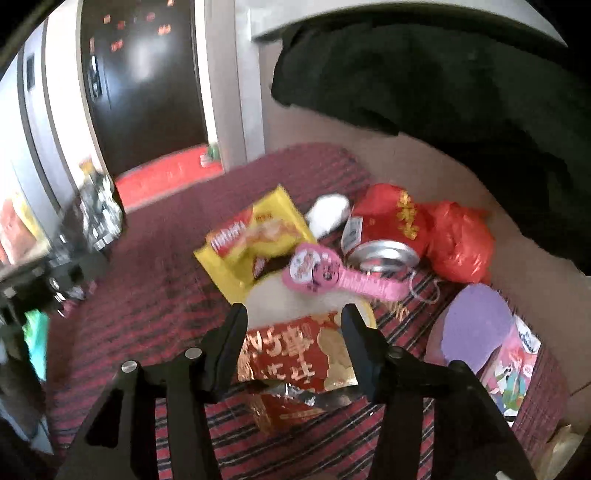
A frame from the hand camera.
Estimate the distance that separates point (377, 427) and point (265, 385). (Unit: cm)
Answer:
About 8.7 cm apart.
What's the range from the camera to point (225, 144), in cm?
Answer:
I'd say 67.1 cm.
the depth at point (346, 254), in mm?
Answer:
193 mm from the camera.
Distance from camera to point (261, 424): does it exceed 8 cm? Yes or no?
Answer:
yes
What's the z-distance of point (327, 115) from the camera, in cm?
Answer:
31.6 cm from the camera.
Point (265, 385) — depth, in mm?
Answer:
Approximately 116 mm.
